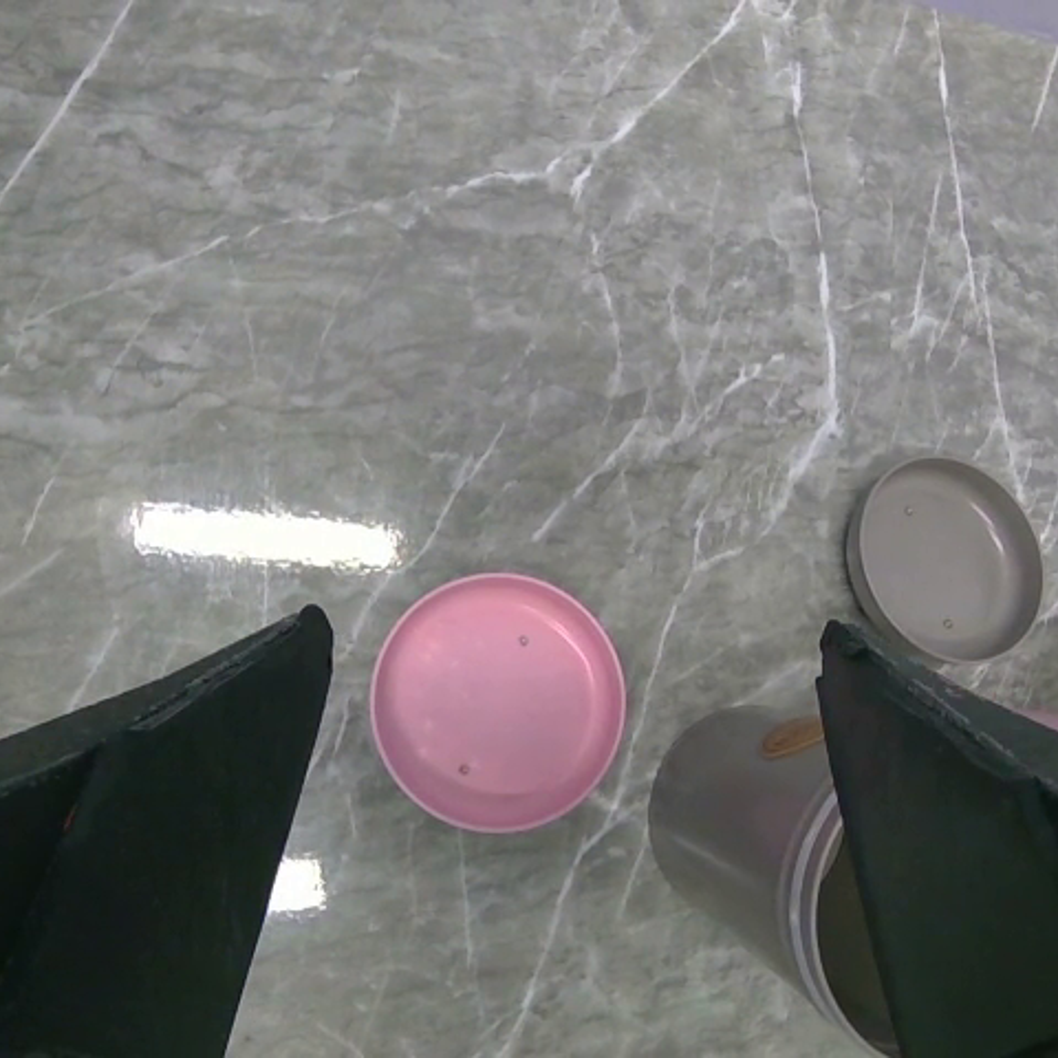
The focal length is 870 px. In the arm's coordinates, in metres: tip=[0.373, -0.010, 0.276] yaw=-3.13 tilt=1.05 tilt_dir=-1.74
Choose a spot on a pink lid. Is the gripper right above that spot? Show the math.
Pink lid: pixel (499, 699)
Going straight down, the gripper lands at: (430, 646)
Error right in the picture ≈ 0.032 m
Error up in the picture ≈ -0.024 m
Picture right, in the arm's axes = (cos(yaw), sin(yaw)) = (cos(-3.13), sin(-3.13)) = (-1.000, -0.012)
Picture up, in the arm's axes = (-sin(yaw), cos(yaw)) = (0.012, -1.000)
Move = error right * picture right + error up * picture up = 0.032 * (-1.000, -0.012) + (-0.024) * (0.012, -1.000) = (-0.032, 0.024) m
Goal = tip + move = (0.373, -0.010) + (-0.032, 0.024) = (0.341, 0.014) m
Length of the move = sqrt((-0.032)^2 + 0.024^2) = 0.040 m
Lined up (within 0.02 m)? 0.040 >= 0.02, so no
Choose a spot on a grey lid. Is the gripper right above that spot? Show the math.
Grey lid: pixel (944, 549)
Going straight down, the gripper lands at: (430, 646)
Error right in the picture ≈ 0.274 m
Error up in the picture ≈ 0.055 m
Picture right, in the arm's axes = (cos(yaw), sin(yaw)) = (cos(-3.13), sin(-3.13)) = (-1.000, -0.012)
Picture up, in the arm's axes = (-sin(yaw), cos(yaw)) = (0.012, -1.000)
Move = error right * picture right + error up * picture up = 0.274 * (-1.000, -0.012) + 0.055 * (0.012, -1.000) = (-0.273, -0.058) m
Goal = tip + move = (0.373, -0.010) + (-0.273, -0.058) = (0.100, -0.068) m
Length of the move = sqrt((-0.273)^2 + (-0.058)^2) = 0.279 m
Lined up (within 0.02 m)? 0.279 >= 0.02, so no
